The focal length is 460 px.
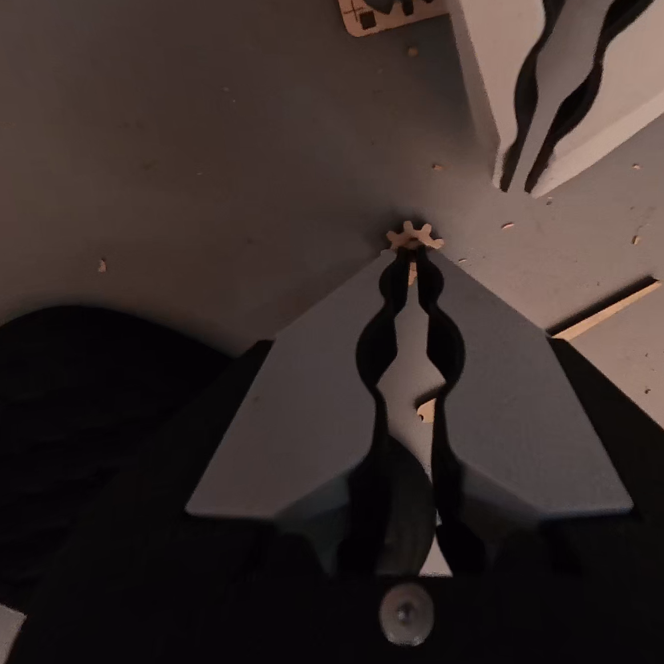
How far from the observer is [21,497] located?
0.19 meters

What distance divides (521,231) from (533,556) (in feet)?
0.41

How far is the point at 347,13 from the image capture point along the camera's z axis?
0.440ft

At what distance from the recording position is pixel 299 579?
5.8 centimetres

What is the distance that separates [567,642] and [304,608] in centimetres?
2.8

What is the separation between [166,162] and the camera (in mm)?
162

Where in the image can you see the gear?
(413, 237)

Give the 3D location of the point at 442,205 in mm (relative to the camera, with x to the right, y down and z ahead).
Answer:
(40, -45, 155)

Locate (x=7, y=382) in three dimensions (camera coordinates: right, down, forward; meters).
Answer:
(-0.102, 0.015, 0.174)

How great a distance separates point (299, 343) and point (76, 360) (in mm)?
103

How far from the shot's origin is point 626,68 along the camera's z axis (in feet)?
0.25

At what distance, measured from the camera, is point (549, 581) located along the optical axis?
0.170 ft

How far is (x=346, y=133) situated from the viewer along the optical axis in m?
0.15

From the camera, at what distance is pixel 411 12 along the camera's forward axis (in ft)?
0.44
